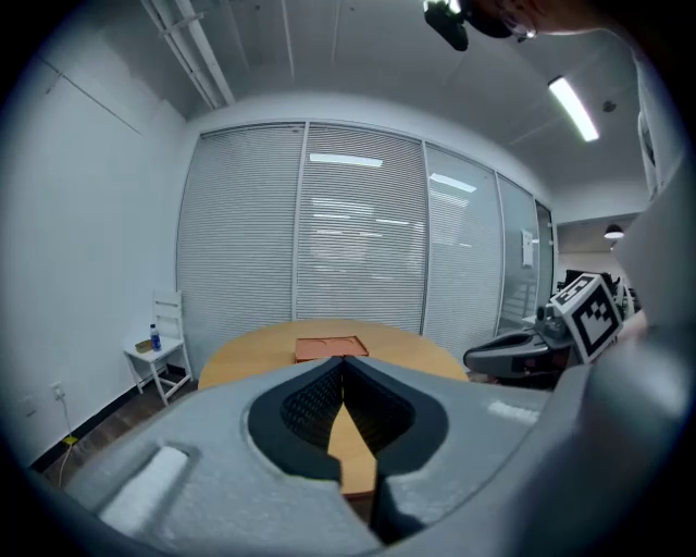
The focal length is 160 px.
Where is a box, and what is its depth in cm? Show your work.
Pixel: (330, 349)
Edge pixels: (294, 351), (366, 347)
Span in pixels = √((366 − 294)² + (351 − 347)²) = 72 px
Actual span ≈ 25.5 cm
Depth = focal length × actual span ÷ span in pixels = 160 × 25.5 ÷ 72 = 56.7 cm
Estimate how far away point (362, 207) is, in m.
1.25
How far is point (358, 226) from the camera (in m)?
1.25
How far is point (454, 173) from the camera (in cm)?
135.4
